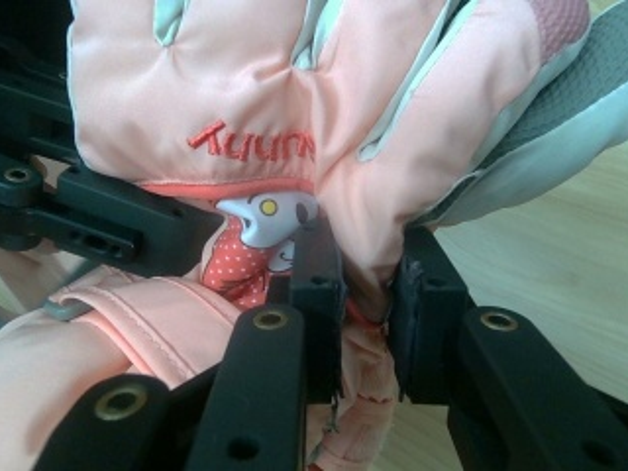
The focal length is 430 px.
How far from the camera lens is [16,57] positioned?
0.134 metres

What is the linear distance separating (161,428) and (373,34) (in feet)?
0.239

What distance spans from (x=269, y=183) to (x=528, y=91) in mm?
56

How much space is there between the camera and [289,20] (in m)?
0.086

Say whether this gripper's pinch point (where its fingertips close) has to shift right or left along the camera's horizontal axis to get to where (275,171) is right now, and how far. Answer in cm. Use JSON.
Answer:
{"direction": "left", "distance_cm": 1.8}

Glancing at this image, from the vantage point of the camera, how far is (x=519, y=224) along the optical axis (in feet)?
0.865

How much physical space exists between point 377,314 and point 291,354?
40 mm

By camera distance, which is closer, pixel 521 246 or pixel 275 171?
pixel 275 171

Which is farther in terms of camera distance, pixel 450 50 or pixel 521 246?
pixel 521 246

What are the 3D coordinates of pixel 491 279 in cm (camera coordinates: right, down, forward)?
(10.6, 2.6, 25.2)

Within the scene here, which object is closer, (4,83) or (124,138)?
(124,138)

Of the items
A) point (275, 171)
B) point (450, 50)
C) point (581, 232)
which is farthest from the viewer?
point (581, 232)

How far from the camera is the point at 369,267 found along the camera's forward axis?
91mm

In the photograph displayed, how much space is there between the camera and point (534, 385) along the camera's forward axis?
55mm

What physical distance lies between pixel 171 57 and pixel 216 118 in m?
0.015

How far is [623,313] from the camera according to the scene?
0.718 feet

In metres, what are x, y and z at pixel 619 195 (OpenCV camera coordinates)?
(0.183, -0.024, 0.252)

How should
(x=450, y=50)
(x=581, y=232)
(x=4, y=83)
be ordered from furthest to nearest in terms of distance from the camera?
(x=581, y=232), (x=4, y=83), (x=450, y=50)

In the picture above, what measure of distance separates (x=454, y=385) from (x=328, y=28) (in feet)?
0.236

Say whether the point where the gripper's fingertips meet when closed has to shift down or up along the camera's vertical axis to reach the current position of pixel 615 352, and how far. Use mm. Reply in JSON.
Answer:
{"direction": "down", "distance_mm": 50}

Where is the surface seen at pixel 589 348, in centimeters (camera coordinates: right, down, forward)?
(14.1, 5.8, 21.6)

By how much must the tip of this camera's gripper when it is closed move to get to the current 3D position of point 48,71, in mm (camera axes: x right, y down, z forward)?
(-94, -61, 23)

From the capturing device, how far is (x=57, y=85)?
134 mm

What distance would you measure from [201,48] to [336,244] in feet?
0.155

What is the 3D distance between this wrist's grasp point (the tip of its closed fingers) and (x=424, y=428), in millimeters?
153

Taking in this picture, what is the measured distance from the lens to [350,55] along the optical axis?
81 millimetres

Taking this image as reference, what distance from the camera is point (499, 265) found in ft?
0.836
